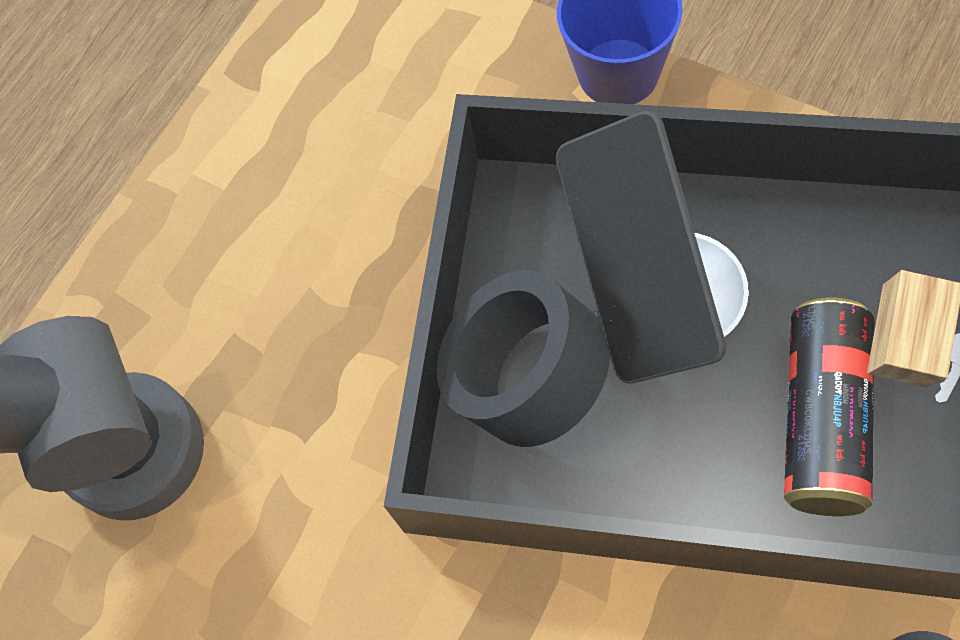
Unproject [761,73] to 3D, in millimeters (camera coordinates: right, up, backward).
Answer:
(482, 422, -1929)

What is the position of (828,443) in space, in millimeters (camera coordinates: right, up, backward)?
(215, -76, -694)

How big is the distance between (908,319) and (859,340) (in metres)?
0.042

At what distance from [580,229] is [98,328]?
0.312 meters

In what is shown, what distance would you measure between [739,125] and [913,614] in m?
0.337

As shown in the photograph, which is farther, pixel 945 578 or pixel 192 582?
pixel 192 582

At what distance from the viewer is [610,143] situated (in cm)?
70.8

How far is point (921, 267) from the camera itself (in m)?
0.789

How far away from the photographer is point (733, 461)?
0.750 meters

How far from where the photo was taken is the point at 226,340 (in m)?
0.829

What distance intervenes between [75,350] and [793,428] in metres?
0.448

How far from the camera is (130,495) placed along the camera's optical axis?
75.2 cm

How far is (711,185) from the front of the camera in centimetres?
83.2

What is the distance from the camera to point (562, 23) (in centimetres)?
81.8

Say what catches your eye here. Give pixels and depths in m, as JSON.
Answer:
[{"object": "can", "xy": [830, 409], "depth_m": 0.702}]

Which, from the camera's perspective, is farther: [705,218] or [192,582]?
[705,218]

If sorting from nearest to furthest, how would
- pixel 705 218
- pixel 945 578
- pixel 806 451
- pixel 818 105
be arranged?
pixel 945 578, pixel 806 451, pixel 705 218, pixel 818 105

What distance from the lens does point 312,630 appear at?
2.425 feet
